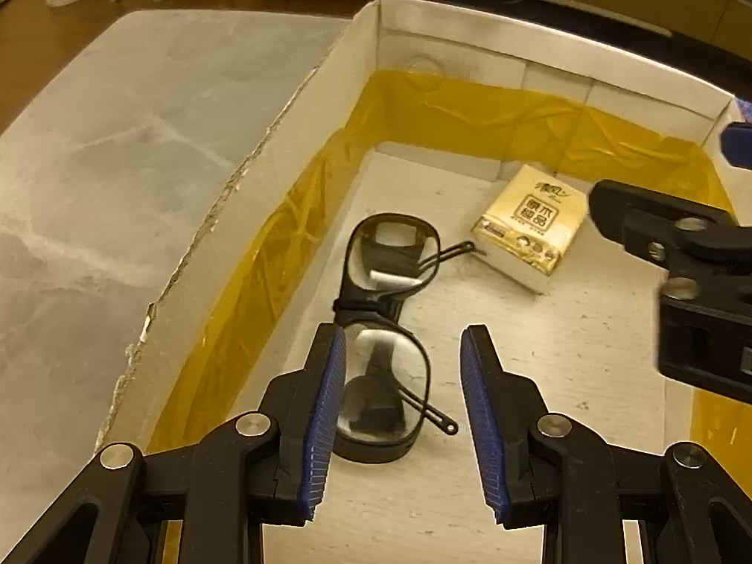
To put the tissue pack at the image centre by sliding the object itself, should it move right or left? left
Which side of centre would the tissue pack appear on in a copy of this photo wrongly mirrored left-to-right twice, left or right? right
